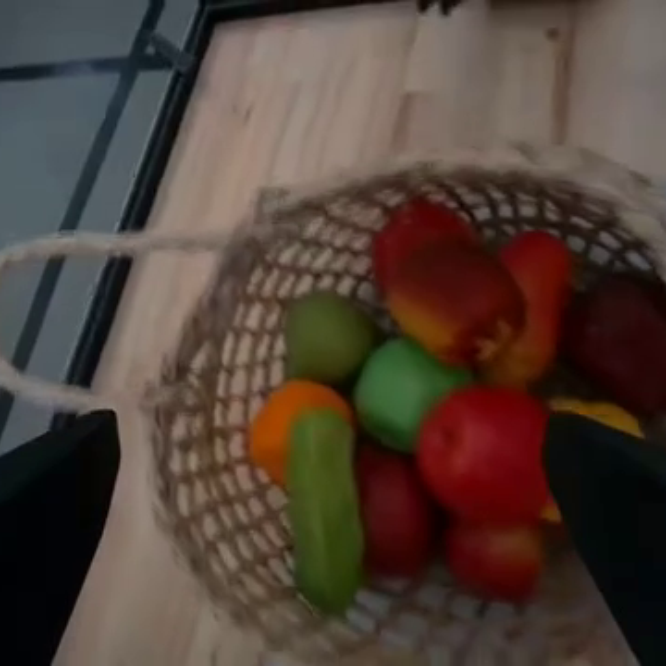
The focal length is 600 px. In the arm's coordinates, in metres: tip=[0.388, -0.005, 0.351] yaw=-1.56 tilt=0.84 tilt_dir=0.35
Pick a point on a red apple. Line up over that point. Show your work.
Red apple: at (494, 554)
Where the gripper would land: (480, 560)
Offset right in the image ≈ 0.009 m
Offset up in the image ≈ 0.004 m
Image right, in the arm's axes = (cos(yaw), sin(yaw)) = (cos(-1.56), sin(-1.56)) = (0.011, -1.000)
Image up, in the arm's axes = (-sin(yaw), cos(yaw)) = (1.000, 0.011)
Move = offset right × image right + offset up × image up = 0.009 × (0.011, -1.000) + 0.004 × (1.000, 0.011) = (0.004, -0.009) m
Target = tip + move = (0.388, -0.005) + (0.004, -0.009) = (0.392, -0.014) m
Length of the move = √(0.004² + (-0.009)²) = 0.010 m
Already lined up (within 0.02 m)? 0.010 < 0.02, so yes
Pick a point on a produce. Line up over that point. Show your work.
Produce: at (322, 507)
Where the gripper would land: (480, 560)
Offset right in the image ≈ -0.084 m
Offset up in the image ≈ 0.031 m
Image right, in the arm's axes = (cos(yaw), sin(yaw)) = (cos(-1.56), sin(-1.56)) = (0.011, -1.000)
Image up, in the arm's axes = (-sin(yaw), cos(yaw)) = (1.000, 0.011)
Move = offset right × image right + offset up × image up = -0.084 × (0.011, -1.000) + 0.031 × (1.000, 0.011) = (0.030, 0.084) m
Target = tip + move = (0.388, -0.005) + (0.030, 0.084) = (0.418, 0.079) m
Length of the move = √(0.030² + 0.084²) = 0.089 m
Already lined up (within 0.02 m)? 0.089 ≥ 0.02, so no
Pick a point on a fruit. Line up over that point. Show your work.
Fruit: at (302, 396)
Where the gripper would land: (480, 560)
Offset right in the image ≈ -0.101 m
Offset up in the image ≈ 0.109 m
Image right, in the arm's axes = (cos(yaw), sin(yaw)) = (cos(-1.56), sin(-1.56)) = (0.011, -1.000)
Image up, in the arm's axes = (-sin(yaw), cos(yaw)) = (1.000, 0.011)
Move = offset right × image right + offset up × image up = -0.101 × (0.011, -1.000) + 0.109 × (1.000, 0.011) = (0.108, 0.102) m
Target = tip + move = (0.388, -0.005) + (0.108, 0.102) = (0.496, 0.097) m
Length of the move = √(0.108² + 0.102²) = 0.149 m
Already lined up (within 0.02 m)? 0.149 ≥ 0.02, so no
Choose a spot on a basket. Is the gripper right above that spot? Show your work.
Basket: at (239, 533)
Where the gripper would land: (480, 560)
Offset right in the image ≈ -0.143 m
Offset up in the image ≈ 0.020 m
Image right, in the arm's axes = (cos(yaw), sin(yaw)) = (cos(-1.56), sin(-1.56)) = (0.011, -1.000)
Image up, in the arm's axes = (-sin(yaw), cos(yaw)) = (1.000, 0.011)
Move = offset right × image right + offset up × image up = -0.143 × (0.011, -1.000) + 0.020 × (1.000, 0.011) = (0.018, 0.143) m
Target = tip + move = (0.388, -0.005) + (0.018, 0.143) = (0.406, 0.138) m
Length of the move = √(0.018² + 0.143²) = 0.144 m
Lined up (within 0.02 m)? 0.144 ≥ 0.02, so no
